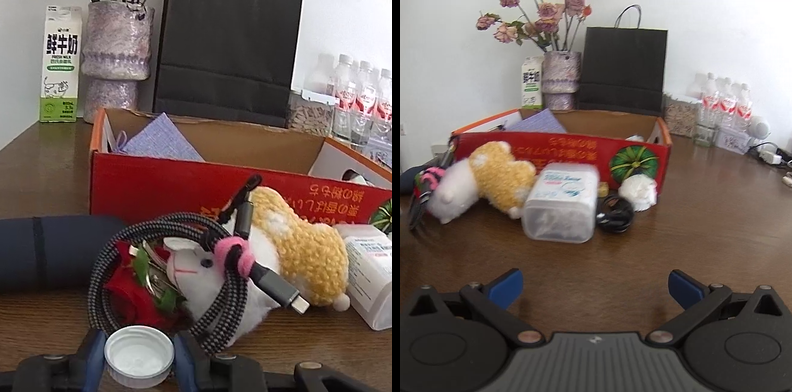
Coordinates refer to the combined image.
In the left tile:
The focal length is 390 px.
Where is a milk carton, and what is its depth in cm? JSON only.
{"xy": [60, 67], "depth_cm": 68.1}
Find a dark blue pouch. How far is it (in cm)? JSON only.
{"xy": [18, 255], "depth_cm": 23.7}
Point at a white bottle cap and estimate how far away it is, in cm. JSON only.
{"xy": [139, 366], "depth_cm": 12.9}
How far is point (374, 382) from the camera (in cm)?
19.6
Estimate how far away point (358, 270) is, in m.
0.249
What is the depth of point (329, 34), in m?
0.715
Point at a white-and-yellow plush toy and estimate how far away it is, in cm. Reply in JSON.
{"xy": [300, 249], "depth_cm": 23.8}
